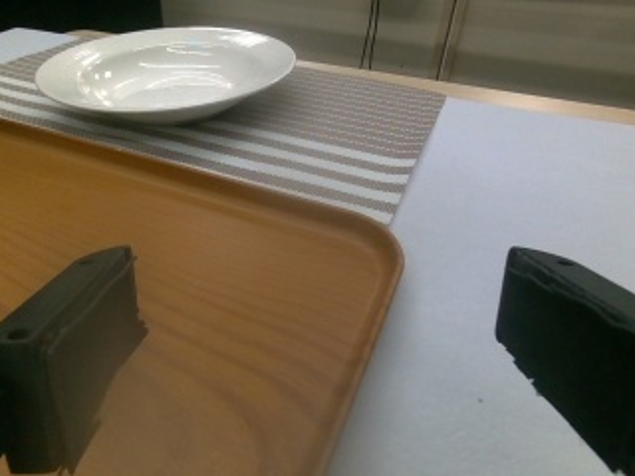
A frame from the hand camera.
What's the depth of point x=278, y=74 in this frame?
Answer: Looks like 32.9 cm.
What's the depth of point x=243, y=381 in this frame?
Answer: Looks like 16.0 cm.
What's the depth of point x=149, y=403 in this frame?
Answer: Looks like 15.0 cm.
What's the depth of point x=139, y=123 in this frame?
Answer: Looks like 32.6 cm.
What's the depth of point x=437, y=34 in this frame?
Answer: Looks like 133.4 cm.
